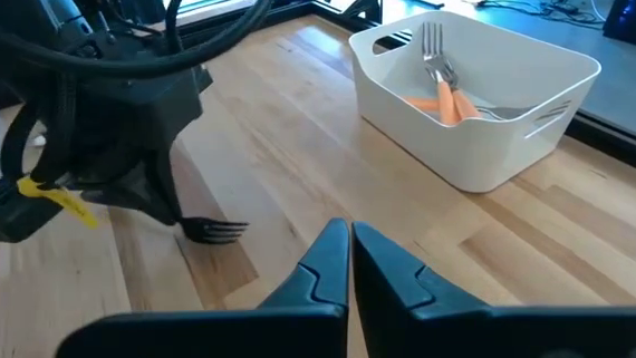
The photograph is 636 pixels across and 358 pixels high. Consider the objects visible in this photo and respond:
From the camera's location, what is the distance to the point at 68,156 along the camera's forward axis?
0.208 metres

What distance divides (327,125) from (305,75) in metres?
0.126

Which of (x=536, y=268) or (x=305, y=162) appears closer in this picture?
(x=536, y=268)

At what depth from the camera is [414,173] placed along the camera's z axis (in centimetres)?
33.4

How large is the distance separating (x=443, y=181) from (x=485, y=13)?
302.9cm

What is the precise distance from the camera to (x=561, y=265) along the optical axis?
252 millimetres

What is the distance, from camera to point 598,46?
223.8 cm

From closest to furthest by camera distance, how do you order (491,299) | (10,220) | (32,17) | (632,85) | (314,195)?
(32,17)
(10,220)
(491,299)
(314,195)
(632,85)

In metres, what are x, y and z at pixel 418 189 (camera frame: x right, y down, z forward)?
(0.089, 0.009, 0.318)

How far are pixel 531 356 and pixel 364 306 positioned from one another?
0.162ft

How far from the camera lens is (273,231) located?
300 millimetres

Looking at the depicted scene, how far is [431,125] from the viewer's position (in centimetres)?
30.0

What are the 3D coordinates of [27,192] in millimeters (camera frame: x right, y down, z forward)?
(-154, 7, 192)

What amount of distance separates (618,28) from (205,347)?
3.141 metres

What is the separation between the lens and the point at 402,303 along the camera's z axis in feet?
0.198

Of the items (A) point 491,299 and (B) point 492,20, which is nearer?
(A) point 491,299

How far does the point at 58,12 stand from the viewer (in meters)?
0.192

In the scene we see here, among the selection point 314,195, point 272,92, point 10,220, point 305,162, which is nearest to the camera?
point 10,220

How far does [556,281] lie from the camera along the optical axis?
0.244 metres

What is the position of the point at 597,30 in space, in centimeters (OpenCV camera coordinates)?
(189.9, -100.9, 239.5)

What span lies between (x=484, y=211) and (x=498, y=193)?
0.084 feet

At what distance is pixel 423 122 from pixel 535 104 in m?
0.128

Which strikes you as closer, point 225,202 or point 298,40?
point 225,202
